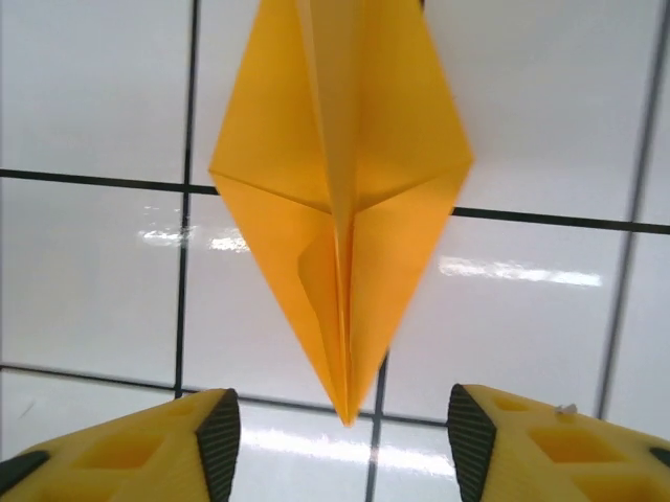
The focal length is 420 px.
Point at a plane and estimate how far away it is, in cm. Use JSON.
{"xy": [339, 209], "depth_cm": 15.1}
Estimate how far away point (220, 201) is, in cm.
19.3
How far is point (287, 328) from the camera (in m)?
0.197
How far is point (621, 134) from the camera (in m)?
0.173
